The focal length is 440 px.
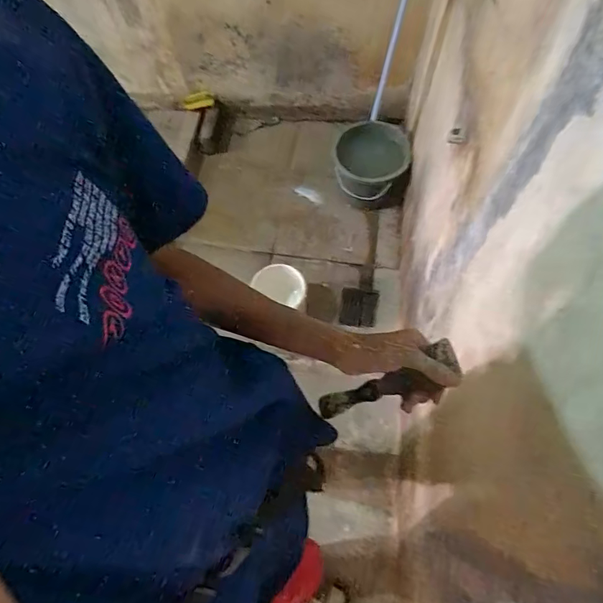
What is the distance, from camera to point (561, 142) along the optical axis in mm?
489

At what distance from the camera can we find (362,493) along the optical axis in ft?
4.368

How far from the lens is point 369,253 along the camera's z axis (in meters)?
1.690

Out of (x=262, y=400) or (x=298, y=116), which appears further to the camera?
(x=298, y=116)

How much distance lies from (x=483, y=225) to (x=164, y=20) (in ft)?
5.017

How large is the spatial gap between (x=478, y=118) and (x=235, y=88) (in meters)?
1.279

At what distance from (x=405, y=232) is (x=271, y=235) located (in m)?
0.579

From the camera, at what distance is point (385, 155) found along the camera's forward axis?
1.614 meters

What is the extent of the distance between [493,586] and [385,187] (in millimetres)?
1323

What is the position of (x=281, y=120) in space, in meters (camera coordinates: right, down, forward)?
(-0.087, -0.786, 1.834)

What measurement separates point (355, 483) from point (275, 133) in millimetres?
1387

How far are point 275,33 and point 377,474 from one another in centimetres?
162.5

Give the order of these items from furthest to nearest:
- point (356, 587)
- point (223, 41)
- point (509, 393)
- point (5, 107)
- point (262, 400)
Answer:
1. point (223, 41)
2. point (356, 587)
3. point (509, 393)
4. point (262, 400)
5. point (5, 107)

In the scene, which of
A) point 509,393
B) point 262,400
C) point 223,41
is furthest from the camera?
point 223,41

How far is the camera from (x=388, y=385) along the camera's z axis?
1.742 feet

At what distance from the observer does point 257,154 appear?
1874 mm

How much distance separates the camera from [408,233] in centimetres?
157.5

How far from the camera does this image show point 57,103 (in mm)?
261

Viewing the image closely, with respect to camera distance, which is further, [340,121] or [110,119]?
[340,121]

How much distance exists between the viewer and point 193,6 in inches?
62.33

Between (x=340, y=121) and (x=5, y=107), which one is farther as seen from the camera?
(x=340, y=121)

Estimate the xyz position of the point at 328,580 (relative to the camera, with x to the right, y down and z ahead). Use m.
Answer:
(0.075, 0.756, 1.241)

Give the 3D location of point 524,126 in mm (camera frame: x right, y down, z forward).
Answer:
(322, -253, 608)
